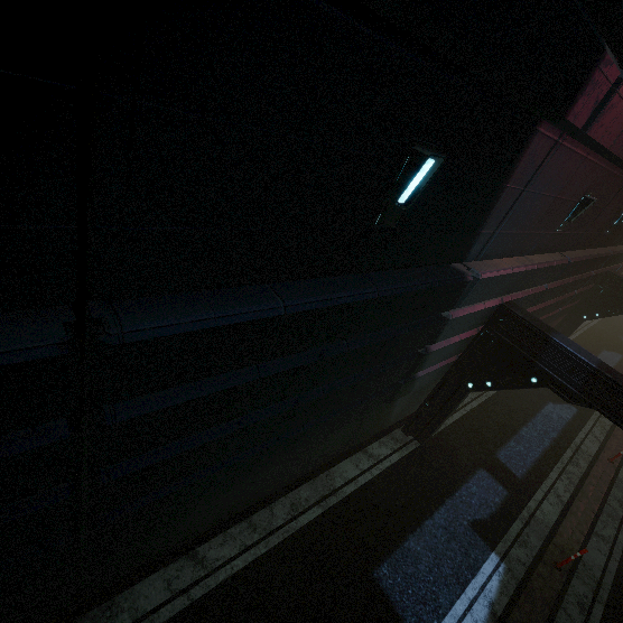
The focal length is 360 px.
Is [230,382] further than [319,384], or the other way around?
[319,384]

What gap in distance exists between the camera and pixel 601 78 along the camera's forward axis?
4.40 metres

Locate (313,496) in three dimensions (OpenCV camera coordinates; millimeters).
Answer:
(22, 4295, 8488)

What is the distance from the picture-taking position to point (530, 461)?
12272mm

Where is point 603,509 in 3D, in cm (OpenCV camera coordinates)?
(898, 609, 1178)

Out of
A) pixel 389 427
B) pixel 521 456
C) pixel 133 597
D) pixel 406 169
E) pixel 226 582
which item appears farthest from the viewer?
pixel 521 456

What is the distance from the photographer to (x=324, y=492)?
28.5ft

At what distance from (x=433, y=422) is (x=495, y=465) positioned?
282cm

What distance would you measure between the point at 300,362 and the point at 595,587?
10617 mm

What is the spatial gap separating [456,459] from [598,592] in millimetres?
3999

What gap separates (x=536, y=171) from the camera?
5581 mm

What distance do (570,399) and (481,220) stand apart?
518 cm

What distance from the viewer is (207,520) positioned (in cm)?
669

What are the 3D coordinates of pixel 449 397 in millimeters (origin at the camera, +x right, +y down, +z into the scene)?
(3773, 2340, 10132)

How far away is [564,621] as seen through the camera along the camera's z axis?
8463mm

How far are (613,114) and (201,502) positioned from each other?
8.67 metres

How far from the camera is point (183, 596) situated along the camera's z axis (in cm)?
621

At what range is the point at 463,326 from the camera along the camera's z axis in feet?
26.0

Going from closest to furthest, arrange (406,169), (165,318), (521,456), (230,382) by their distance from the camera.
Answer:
(165,318) < (406,169) < (230,382) < (521,456)

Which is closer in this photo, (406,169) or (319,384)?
(406,169)

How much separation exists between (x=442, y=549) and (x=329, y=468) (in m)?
3.04

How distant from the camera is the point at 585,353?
7856 mm

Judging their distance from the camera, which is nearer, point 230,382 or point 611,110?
point 230,382
